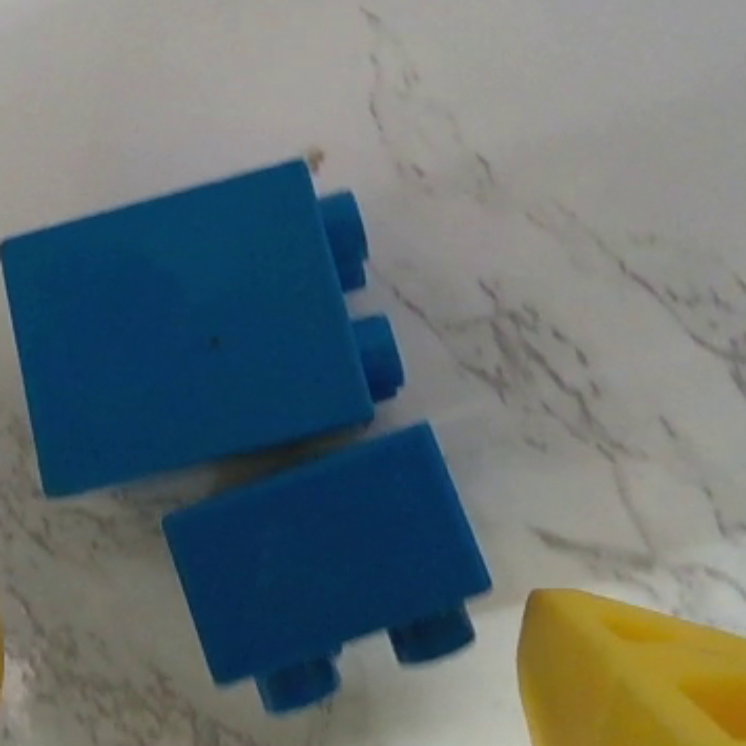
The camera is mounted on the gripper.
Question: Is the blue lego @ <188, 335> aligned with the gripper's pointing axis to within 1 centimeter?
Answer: No.

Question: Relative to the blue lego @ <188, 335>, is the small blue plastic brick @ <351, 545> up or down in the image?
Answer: down

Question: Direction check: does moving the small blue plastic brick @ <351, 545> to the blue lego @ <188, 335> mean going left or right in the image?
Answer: left

